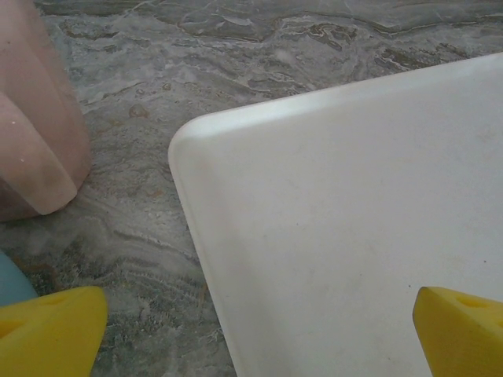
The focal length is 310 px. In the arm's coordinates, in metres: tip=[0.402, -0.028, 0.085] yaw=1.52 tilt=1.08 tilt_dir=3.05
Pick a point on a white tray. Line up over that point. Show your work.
White tray: pixel (353, 195)
Where the gripper would land: (249, 342)
Error right in the picture: about 0.066 m
Error up in the picture: about 0.086 m
Picture right, in the arm's axes = (cos(yaw), sin(yaw)) = (cos(1.52), sin(1.52)) = (0.051, 0.999)
Picture up, in the arm's axes = (-sin(yaw), cos(yaw)) = (-0.999, 0.051)
Move = error right * picture right + error up * picture up = 0.066 * (0.051, 0.999) + 0.086 * (-0.999, 0.051) = (-0.083, 0.070) m
Target = tip + move = (0.402, -0.028) + (-0.083, 0.070) = (0.319, 0.042) m
Length of the move = sqrt((-0.083)^2 + 0.070^2) = 0.109 m
Lined up already (within 0.02 m)? 0.109 >= 0.02, so no
